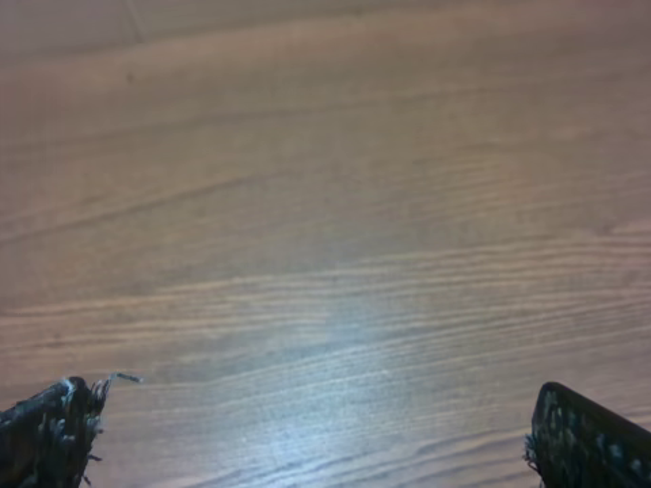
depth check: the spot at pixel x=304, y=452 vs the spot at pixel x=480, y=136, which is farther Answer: The spot at pixel x=480, y=136.
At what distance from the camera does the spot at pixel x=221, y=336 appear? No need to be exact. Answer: 394 millimeters.
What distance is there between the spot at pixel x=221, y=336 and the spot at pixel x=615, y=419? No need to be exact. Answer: 354 millimeters.
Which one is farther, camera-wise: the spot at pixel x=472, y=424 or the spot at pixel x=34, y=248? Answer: The spot at pixel x=34, y=248.
